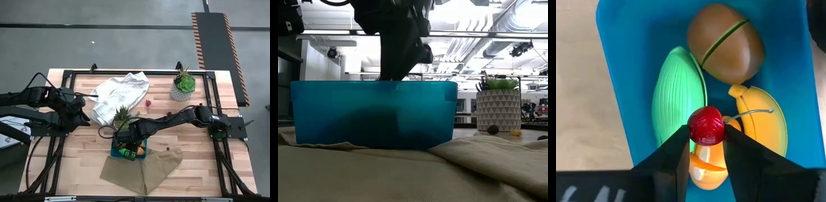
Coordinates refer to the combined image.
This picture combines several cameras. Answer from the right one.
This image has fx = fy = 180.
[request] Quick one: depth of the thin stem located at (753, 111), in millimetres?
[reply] The camera is 148 millimetres from the thin stem located at (753, 111).
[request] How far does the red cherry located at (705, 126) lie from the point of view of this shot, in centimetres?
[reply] Roughly 9.8 centimetres.
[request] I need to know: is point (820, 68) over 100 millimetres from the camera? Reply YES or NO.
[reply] YES.
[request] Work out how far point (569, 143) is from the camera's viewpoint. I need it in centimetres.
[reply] About 22.1 centimetres.
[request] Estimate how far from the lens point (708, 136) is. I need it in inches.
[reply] Depth: 3.9 inches.
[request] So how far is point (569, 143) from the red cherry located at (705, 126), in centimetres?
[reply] About 20.3 centimetres, straight-line.
